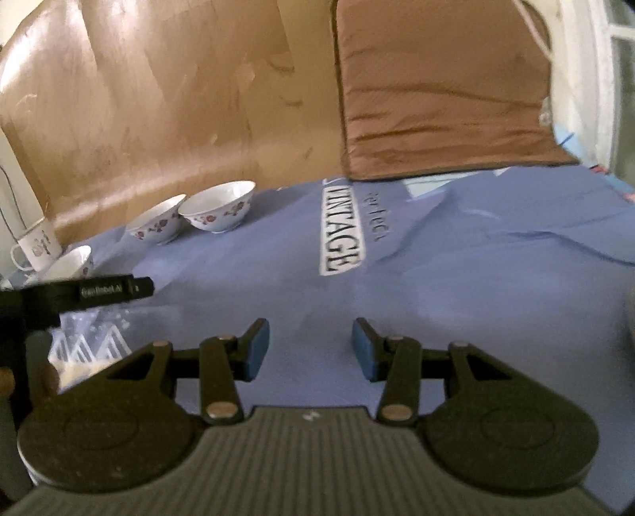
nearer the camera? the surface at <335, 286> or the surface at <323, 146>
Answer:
The surface at <335, 286>.
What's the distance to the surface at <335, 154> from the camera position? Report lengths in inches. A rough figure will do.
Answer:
Around 16 inches.
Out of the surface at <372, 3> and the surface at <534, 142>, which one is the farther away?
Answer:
The surface at <534, 142>.
